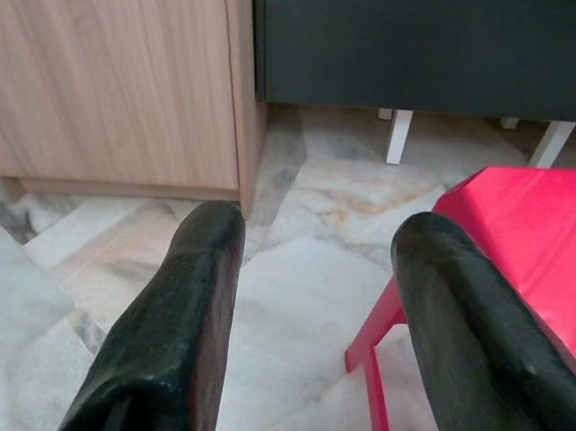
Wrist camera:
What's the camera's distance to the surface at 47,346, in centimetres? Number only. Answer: 70.9
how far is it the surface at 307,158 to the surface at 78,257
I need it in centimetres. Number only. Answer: 61.5
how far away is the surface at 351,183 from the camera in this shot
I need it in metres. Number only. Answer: 1.059
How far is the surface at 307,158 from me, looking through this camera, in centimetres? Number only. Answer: 112.9
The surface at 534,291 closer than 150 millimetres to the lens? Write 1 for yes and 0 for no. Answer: 0
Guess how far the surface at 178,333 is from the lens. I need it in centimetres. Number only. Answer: 5.8
